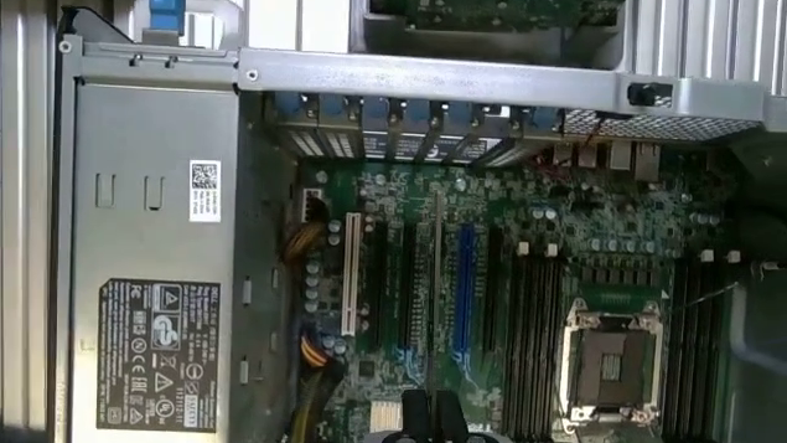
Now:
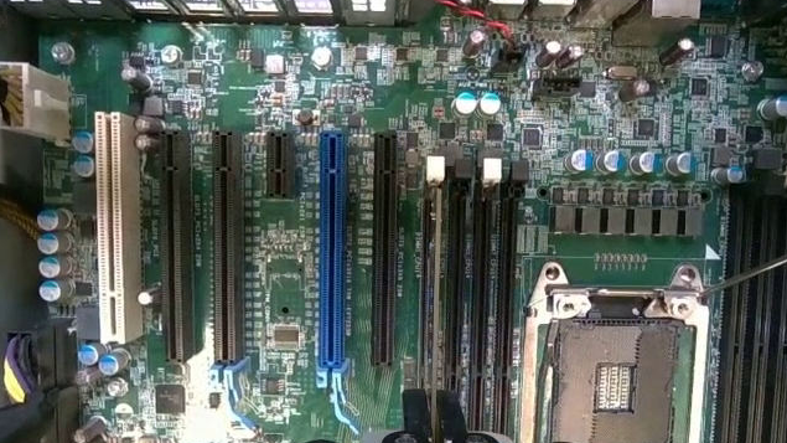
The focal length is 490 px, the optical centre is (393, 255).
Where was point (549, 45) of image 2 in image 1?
[582, 185]
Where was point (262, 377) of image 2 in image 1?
[419, 357]
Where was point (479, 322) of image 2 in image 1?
[539, 329]
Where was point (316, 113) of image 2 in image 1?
[456, 213]
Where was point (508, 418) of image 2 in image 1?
[553, 384]
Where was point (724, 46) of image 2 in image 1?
[672, 185]
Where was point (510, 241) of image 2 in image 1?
[557, 285]
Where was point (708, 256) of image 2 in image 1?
[662, 296]
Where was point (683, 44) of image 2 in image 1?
[650, 186]
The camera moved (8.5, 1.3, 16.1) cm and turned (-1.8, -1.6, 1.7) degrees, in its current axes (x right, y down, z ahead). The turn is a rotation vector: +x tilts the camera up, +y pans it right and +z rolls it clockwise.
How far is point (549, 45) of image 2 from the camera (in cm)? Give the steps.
Match in image 1: (582, 185)
Lens distortion: small
Without the rotation = (582, 185) rotated by (1.8, 1.6, -1.7) degrees = (596, 162)
Parallax in y = 162 − 45 = 117 px
Pixels from centre = 162 − 255 = -93 px
Depth = (focal length × move down − pixels from centre × move ahead) / parallax = (490 × 1.3 − (-93) × 16.1) / 117 = (637 − (-1497.3)) / 117 = 2134.3 / 117 = 18.2 cm
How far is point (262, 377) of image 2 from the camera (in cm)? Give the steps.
Match in image 1: (419, 357)
Lens distortion: small
Without the rotation = (419, 357) rotated by (1.8, 1.6, -1.7) degrees = (435, 340)
Parallax in x = 435 − 262 = 173 px
Pixels from centre = 435 − 393 = 42 px
Depth = (focal length × move right − pixels from centre × move ahead) / parallax = (490 × 8.5 − 42 × 16.1) / 173 = (4165 − 676.2) / 173 = 3488.8 / 173 = 20.2 cm
